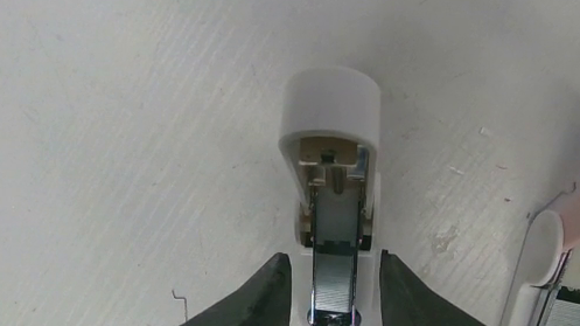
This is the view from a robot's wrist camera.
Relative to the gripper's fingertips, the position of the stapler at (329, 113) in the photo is higher.
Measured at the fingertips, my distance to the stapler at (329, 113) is 6.8 centimeters.
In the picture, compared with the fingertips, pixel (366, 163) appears higher.
